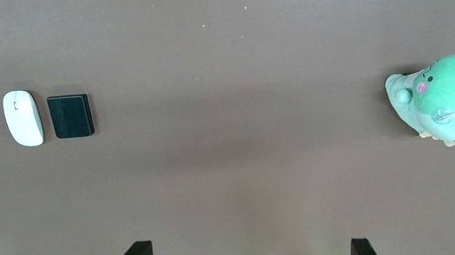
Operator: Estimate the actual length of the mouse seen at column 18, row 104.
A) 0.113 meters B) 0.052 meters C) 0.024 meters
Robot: A)
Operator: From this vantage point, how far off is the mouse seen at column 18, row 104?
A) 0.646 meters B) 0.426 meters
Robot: A)
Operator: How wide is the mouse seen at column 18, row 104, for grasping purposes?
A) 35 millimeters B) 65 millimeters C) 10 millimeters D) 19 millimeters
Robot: B)
